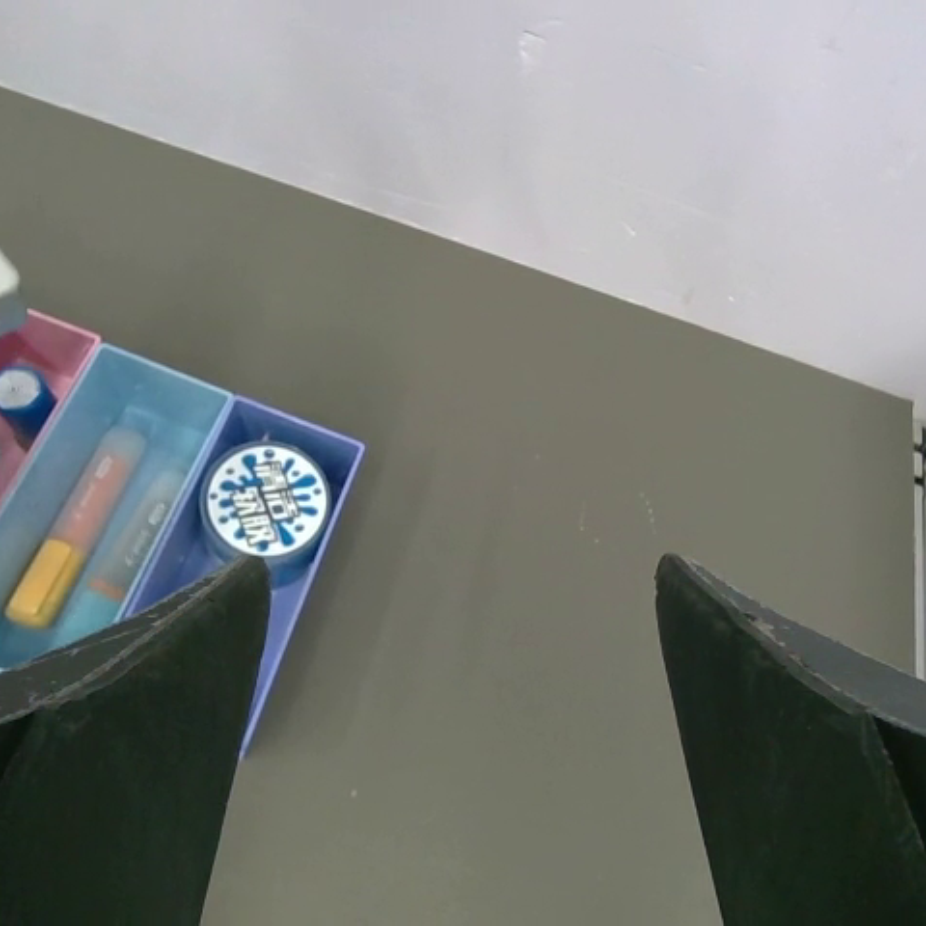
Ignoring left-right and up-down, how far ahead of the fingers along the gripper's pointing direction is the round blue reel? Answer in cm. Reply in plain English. Estimated 14.8cm.
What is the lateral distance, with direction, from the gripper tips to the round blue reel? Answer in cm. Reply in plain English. I'd say 10.2cm to the left.
